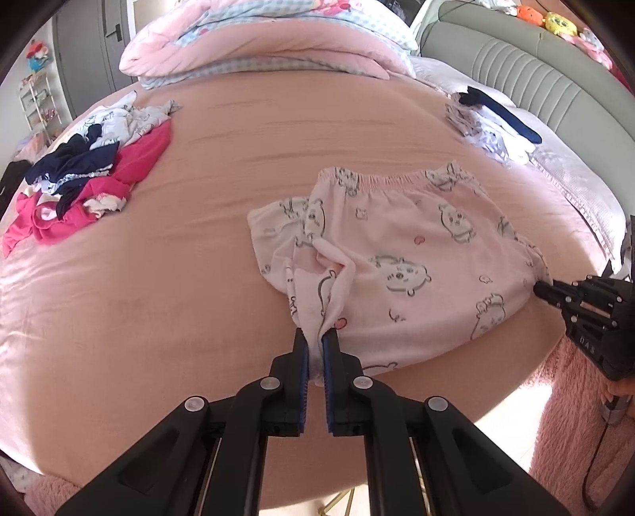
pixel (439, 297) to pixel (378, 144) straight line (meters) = 0.250
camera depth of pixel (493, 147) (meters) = 0.352
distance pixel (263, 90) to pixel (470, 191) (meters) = 0.479
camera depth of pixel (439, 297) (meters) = 0.151
